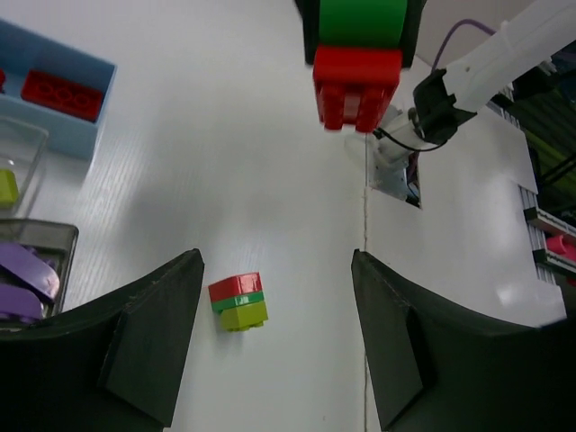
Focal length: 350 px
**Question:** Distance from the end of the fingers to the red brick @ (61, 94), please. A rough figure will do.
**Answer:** 13 inches.

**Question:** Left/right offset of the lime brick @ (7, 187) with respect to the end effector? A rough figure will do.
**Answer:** 9 inches left.

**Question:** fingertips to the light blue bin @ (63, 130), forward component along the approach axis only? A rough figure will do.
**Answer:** Close to 7 inches.

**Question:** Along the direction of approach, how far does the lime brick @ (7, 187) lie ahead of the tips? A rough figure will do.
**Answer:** Around 5 inches to go.

